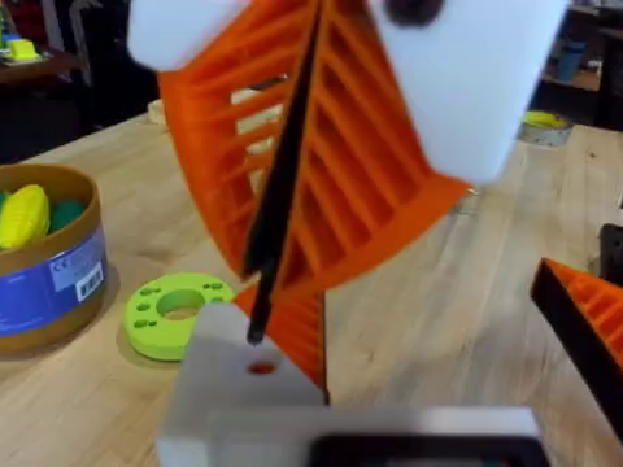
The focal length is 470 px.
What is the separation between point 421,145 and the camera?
0.361 ft

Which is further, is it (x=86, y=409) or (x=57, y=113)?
(x=57, y=113)

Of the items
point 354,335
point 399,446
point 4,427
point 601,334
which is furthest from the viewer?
point 354,335

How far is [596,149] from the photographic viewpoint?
2.492ft

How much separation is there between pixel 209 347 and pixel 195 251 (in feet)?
1.233

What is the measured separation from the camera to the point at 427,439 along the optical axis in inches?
3.80

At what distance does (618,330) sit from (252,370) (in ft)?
0.391

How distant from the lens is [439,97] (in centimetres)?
9.9

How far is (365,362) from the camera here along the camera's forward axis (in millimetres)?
365

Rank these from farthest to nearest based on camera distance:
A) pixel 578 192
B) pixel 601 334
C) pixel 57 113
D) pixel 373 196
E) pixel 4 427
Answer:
pixel 57 113 > pixel 578 192 > pixel 4 427 > pixel 601 334 > pixel 373 196

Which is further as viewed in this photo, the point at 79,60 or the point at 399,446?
the point at 79,60

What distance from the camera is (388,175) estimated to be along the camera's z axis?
0.385 feet

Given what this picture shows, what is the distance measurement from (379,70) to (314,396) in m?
0.083

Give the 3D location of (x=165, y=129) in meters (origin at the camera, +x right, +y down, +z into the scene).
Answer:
(-0.230, -0.164, 0.751)

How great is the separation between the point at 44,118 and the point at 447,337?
3.348 meters

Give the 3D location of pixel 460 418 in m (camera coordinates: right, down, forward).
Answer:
(0.032, 0.040, 0.101)

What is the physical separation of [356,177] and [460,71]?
0.123 ft

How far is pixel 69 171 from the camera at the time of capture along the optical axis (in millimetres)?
401

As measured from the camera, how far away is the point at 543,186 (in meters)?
0.640

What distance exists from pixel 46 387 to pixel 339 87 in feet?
1.066

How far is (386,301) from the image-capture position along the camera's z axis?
0.426 m

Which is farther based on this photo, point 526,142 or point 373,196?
point 526,142

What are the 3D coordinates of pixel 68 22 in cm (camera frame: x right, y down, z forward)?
(-125.9, -109.2, 248.1)
